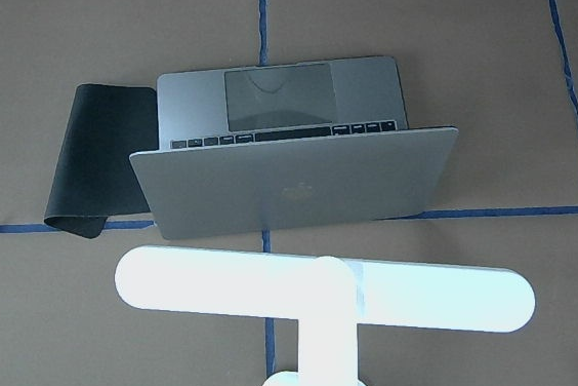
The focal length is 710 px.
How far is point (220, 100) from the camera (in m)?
0.88
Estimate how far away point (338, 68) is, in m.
0.92
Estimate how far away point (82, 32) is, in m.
0.93
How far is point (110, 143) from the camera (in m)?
0.86
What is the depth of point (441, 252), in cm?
82.8
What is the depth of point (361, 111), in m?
0.89
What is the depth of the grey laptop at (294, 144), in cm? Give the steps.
Actual span ≈ 21.6 cm
Endpoints: (286, 62), (302, 227)
Span in the image = √((302 − 286)² + (227 − 62)²) = 166 px
Distance = focal length × actual span / span in the image = 710 × 21.6 / 166 = 92.4 cm
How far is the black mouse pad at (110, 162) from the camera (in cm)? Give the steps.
Actual span ≈ 19.9 cm
Endpoints: (90, 240), (129, 84)
Span in the image = √((129 − 90)² + (240 − 84)²) = 161 px
Distance = focal length × actual span / span in the image = 710 × 19.9 / 161 = 87.8 cm
